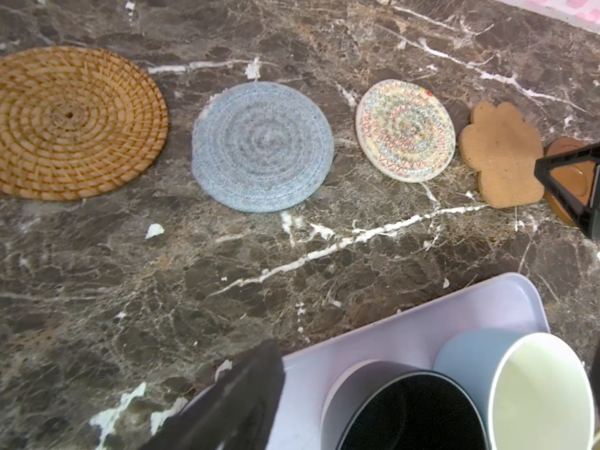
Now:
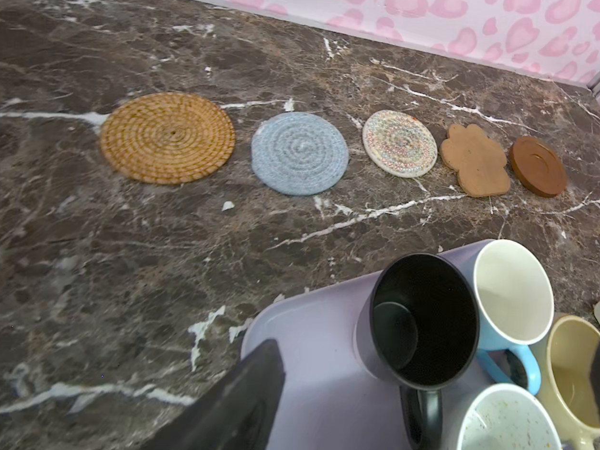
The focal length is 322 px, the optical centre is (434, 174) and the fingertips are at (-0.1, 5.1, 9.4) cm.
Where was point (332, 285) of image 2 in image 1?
[299, 344]
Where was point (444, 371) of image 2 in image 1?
out of view
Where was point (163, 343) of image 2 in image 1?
[52, 444]
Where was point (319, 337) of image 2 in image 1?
[277, 421]
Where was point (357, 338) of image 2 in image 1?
[326, 421]
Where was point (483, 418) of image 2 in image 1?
out of view
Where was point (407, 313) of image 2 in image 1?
[396, 387]
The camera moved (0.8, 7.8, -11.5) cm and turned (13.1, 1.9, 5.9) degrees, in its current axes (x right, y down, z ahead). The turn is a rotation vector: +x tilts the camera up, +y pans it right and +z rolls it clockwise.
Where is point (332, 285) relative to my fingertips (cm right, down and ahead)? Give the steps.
Match in image 1: (299, 344)
Lens distortion: small
With the camera's turn undone = (299, 344) rotated by (-13.1, -1.9, -5.9) degrees = (287, 475)
Disparity in y = 475 − 285 = 190 px
Pixels from centre = 475 − 174 = 301 px
Depth = (focal length × move down − pixels from centre × move ahead) ÷ disparity = (322 × 7.8 − 301 × (-11.5)) ÷ 190 = (2511.6 − (-3461.5)) ÷ 190 = 5973.1 ÷ 190 = 31.4 cm
Right of the camera ≈ -10.0 cm
Down from the camera ≈ 10.1 cm
From the fingertips = (right, down, depth) − fingertips = (-10.0, 10.1, 31.4) − (-0.1, 5.1, 9.4) = (-9.9, 5.0, 22.0) cm
Between the fingers? no
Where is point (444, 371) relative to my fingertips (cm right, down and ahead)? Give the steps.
Match in image 1: out of view, so can't triangulate
Depth ≈ 24.4 cm
Right of the camera ≈ 0.8 cm
Down from the camera ≈ 14.0 cm
From the fingertips = (right, down, depth) − fingertips = (0.8, 14.0, 24.4) − (-0.1, 5.1, 9.4) = (0.9, 8.9, 15.0) cm
Between the fingers? no
